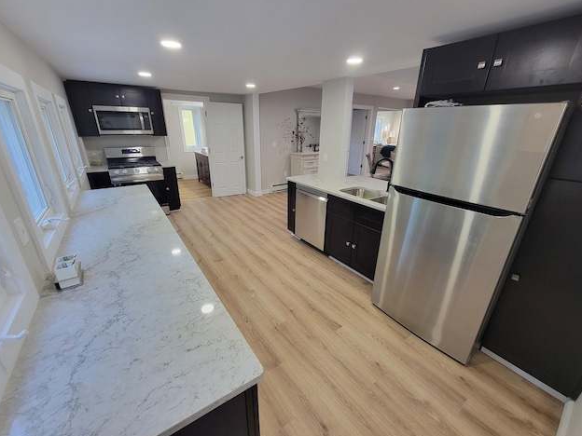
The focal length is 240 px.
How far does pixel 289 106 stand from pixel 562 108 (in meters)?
5.04

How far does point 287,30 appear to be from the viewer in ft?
5.59

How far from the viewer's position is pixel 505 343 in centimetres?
167

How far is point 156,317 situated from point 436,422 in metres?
1.63

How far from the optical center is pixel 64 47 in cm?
212

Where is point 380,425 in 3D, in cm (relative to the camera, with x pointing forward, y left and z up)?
(137, -50, -117)

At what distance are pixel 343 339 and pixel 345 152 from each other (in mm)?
2648

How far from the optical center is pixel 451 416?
4.64ft

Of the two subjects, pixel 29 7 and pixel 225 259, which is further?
pixel 225 259

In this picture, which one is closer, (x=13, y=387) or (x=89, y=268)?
(x=13, y=387)

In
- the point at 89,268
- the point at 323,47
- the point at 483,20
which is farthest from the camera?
the point at 323,47

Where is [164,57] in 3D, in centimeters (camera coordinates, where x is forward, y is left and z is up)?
(239, 125, 159)

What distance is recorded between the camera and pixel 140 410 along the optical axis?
2.08ft

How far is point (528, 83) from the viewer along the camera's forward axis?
4.62ft

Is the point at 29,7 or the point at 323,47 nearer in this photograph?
the point at 29,7

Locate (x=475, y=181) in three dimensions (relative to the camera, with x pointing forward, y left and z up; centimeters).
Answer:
(144, -109, 22)

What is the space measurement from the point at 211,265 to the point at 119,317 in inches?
76.4

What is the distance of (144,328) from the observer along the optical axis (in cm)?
89

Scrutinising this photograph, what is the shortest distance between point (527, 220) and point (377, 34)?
1593 millimetres

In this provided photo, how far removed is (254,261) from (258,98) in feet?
12.0

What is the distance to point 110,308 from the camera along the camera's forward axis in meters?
0.99

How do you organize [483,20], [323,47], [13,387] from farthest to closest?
[323,47], [483,20], [13,387]

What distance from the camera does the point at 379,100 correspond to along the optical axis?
7.12 m
